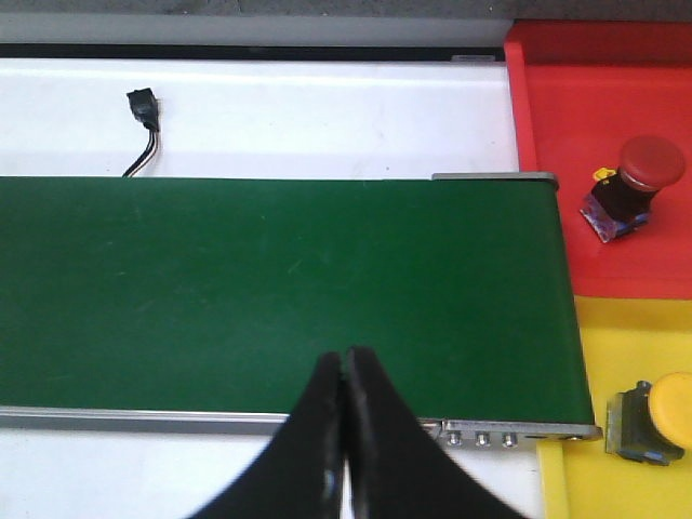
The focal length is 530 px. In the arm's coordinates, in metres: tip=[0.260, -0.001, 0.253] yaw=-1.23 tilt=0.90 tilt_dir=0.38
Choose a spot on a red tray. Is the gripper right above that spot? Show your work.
Red tray: pixel (595, 83)
Where the gripper would land: (377, 488)
Gap right in the image ~ 0.199 m
Gap up in the image ~ 0.319 m
Image right, in the arm's axes = (cos(yaw), sin(yaw)) = (cos(-1.23), sin(-1.23)) = (0.334, -0.942)
Image up, in the arm's axes = (-sin(yaw), cos(yaw)) = (0.942, 0.334)
Move = gap right * image right + gap up * image up = 0.199 * (0.334, -0.942) + 0.319 * (0.942, 0.334) = (0.367, -0.081) m
Target = tip + move = (0.260, -0.001) + (0.367, -0.081) = (0.627, -0.082) m
Length of the move = sqrt(0.367**2 + (-0.081)**2) = 0.376 m
Lined up (within 0.02 m)? 0.376 >= 0.02, so no
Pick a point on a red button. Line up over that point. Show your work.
Red button: pixel (652, 161)
Where the gripper would land: (377, 488)
Gap right in the image ~ 0.177 m
Gap up in the image ~ 0.179 m
Image right, in the arm's axes = (cos(yaw), sin(yaw)) = (cos(-1.23), sin(-1.23)) = (0.334, -0.942)
Image up, in the arm's axes = (-sin(yaw), cos(yaw)) = (0.942, 0.334)
Move = gap right * image right + gap up * image up = 0.177 * (0.334, -0.942) + 0.179 * (0.942, 0.334) = (0.228, -0.107) m
Target = tip + move = (0.260, -0.001) + (0.228, -0.107) = (0.488, -0.108) m
Length of the move = sqrt(0.228**2 + (-0.107)**2) = 0.252 m
Lined up before the move (within 0.02 m)? 0.252 >= 0.02, so no
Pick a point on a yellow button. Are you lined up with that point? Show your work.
Yellow button: pixel (671, 394)
Where the gripper would land: (377, 488)
Gap right in the image ~ 0.149 m
Gap up in the image ~ 0.040 m
Image right, in the arm's axes = (cos(yaw), sin(yaw)) = (cos(-1.23), sin(-1.23)) = (0.334, -0.942)
Image up, in the arm's axes = (-sin(yaw), cos(yaw)) = (0.942, 0.334)
Move = gap right * image right + gap up * image up = 0.149 * (0.334, -0.942) + 0.040 * (0.942, 0.334) = (0.087, -0.127) m
Target = tip + move = (0.260, -0.001) + (0.087, -0.127) = (0.347, -0.128) m
Length of the move = sqrt(0.087**2 + (-0.127)**2) = 0.154 m
Lined up (within 0.02 m)? 0.154 >= 0.02, so no
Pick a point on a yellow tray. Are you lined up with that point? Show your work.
Yellow tray: pixel (638, 340)
Where the gripper would land: (377, 488)
Gap right in the image ~ 0.174 m
Gap up in the image ~ 0.094 m
Image right, in the arm's axes = (cos(yaw), sin(yaw)) = (cos(-1.23), sin(-1.23)) = (0.334, -0.942)
Image up, in the arm's axes = (-sin(yaw), cos(yaw)) = (0.942, 0.334)
Move = gap right * image right + gap up * image up = 0.174 * (0.334, -0.942) + 0.094 * (0.942, 0.334) = (0.147, -0.133) m
Target = tip + move = (0.260, -0.001) + (0.147, -0.133) = (0.407, -0.134) m
Length of the move = sqrt(0.147**2 + (-0.133)**2) = 0.198 m
Lined up (within 0.02 m)? 0.198 >= 0.02, so no
